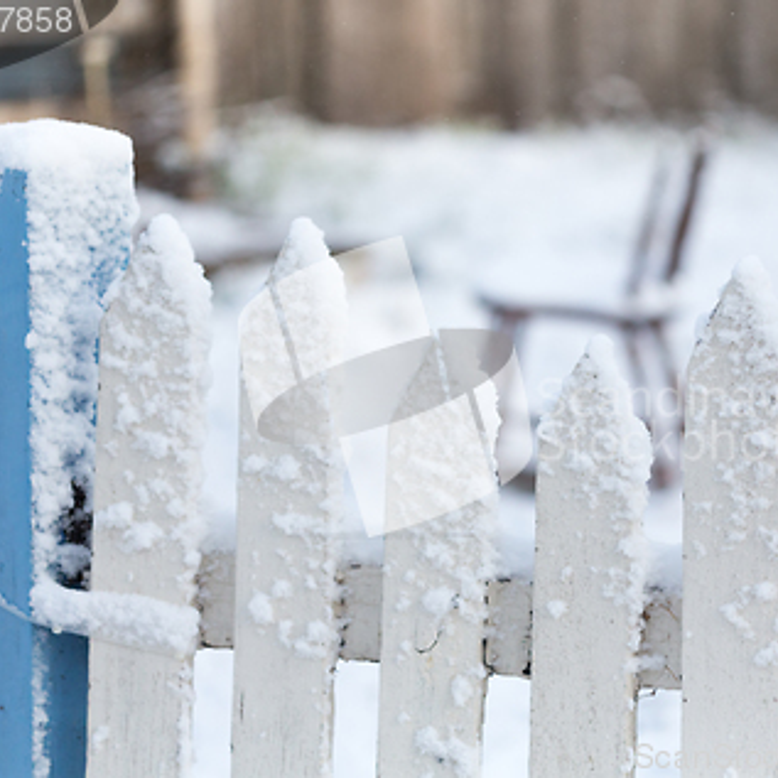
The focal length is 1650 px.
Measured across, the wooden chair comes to 0.4 m.
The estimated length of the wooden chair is 0.7 m.
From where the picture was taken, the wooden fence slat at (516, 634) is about 1.5 m away.
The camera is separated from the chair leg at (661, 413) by 3.5 m.
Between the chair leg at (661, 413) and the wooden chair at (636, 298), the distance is 0.3 m.
